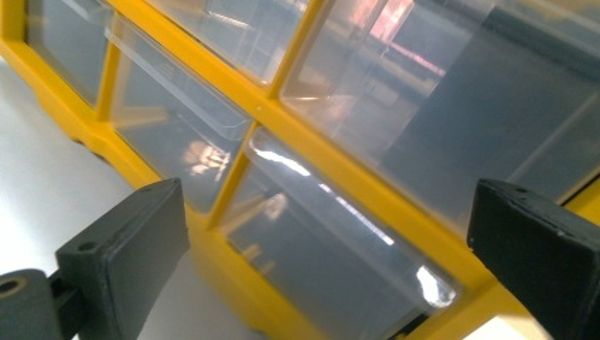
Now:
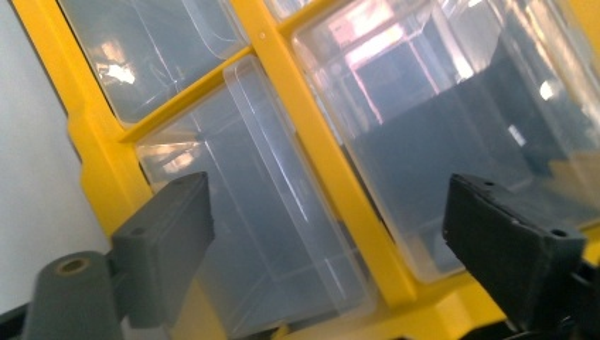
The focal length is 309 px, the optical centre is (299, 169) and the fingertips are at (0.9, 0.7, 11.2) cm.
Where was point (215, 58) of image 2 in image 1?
[236, 142]
